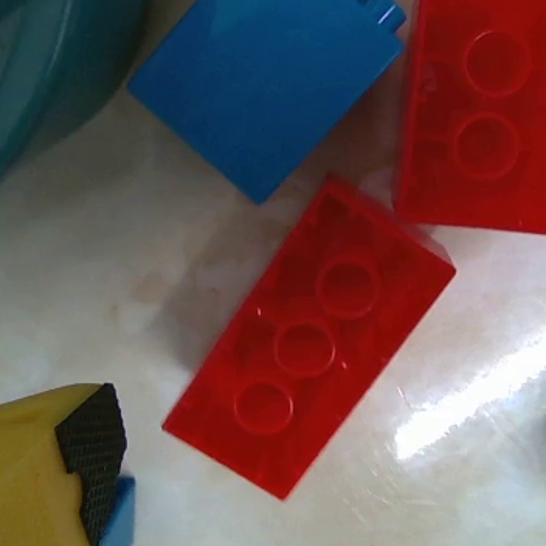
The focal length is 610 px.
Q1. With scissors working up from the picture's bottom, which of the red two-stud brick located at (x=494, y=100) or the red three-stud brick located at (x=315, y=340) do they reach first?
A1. the red three-stud brick

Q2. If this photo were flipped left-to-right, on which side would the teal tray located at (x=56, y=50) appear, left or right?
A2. right

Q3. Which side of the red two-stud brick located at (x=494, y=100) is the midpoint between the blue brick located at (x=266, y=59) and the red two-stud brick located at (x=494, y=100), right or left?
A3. left

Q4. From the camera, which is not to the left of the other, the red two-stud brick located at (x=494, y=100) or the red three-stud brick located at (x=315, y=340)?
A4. the red two-stud brick

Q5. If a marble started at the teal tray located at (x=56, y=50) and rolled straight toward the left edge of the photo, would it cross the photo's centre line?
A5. no

